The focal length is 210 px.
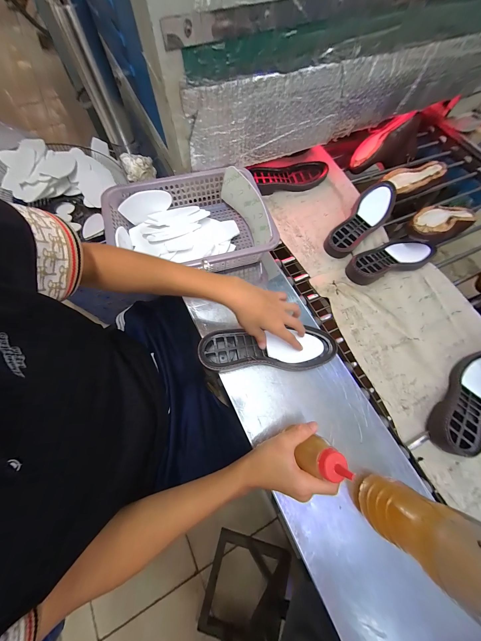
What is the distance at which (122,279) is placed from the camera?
0.307m

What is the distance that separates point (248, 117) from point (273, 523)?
1.385 metres

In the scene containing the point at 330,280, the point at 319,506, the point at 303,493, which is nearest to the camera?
the point at 303,493

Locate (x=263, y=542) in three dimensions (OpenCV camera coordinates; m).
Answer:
(0.097, 0.930, 0.895)

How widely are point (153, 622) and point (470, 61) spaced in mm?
1990

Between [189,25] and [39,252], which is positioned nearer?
[39,252]

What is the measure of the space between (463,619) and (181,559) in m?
0.967

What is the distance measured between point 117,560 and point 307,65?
821 millimetres

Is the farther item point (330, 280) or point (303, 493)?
point (330, 280)

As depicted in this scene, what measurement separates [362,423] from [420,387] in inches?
6.44

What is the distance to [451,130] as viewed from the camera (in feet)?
2.294

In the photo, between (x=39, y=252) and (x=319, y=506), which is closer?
(x=39, y=252)

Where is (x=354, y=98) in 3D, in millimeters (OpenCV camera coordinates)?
(257, -498, 480)

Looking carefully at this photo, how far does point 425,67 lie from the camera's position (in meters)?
0.487

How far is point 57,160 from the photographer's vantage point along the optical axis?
26.89 inches

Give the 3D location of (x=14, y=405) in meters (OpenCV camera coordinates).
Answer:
(-0.166, 0.062, 0.157)

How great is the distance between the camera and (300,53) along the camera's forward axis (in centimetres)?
39.1

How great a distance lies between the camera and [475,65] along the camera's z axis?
20.95 inches

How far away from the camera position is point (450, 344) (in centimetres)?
46.9

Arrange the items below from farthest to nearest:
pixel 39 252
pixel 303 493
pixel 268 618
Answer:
pixel 268 618
pixel 303 493
pixel 39 252

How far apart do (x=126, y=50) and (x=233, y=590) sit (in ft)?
5.622

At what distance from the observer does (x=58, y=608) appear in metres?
0.212

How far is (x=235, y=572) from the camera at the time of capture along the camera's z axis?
864mm
